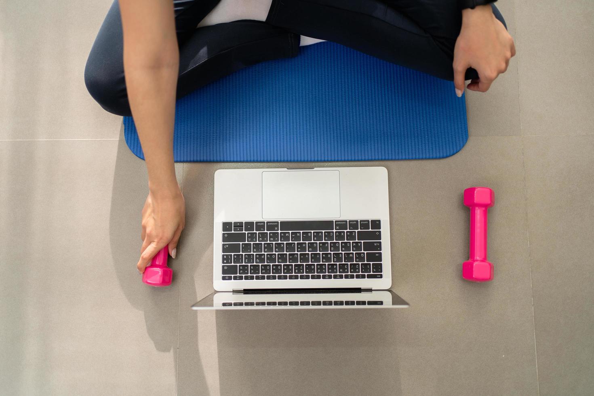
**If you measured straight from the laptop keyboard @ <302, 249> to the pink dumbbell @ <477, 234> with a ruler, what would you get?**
30.5 centimetres

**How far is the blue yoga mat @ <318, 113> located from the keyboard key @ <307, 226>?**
21.0 centimetres

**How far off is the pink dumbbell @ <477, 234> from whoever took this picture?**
84.2 centimetres

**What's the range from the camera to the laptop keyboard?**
84.5 centimetres

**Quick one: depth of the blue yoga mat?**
89.4 centimetres

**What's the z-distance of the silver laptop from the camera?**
84.7 centimetres

